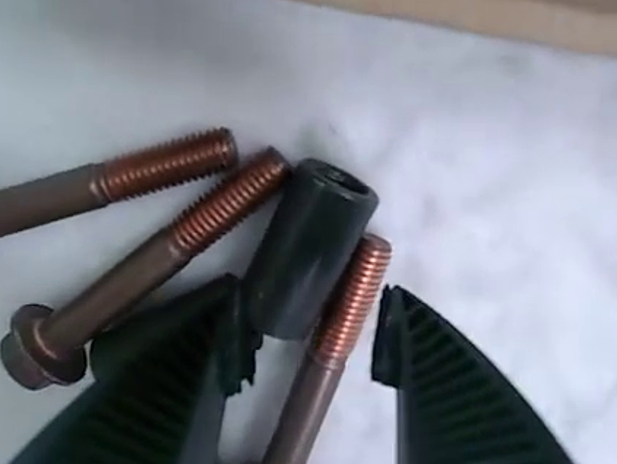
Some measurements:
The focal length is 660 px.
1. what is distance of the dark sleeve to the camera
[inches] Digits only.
5.1
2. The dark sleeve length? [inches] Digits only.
1.5
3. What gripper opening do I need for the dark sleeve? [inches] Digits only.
0.7
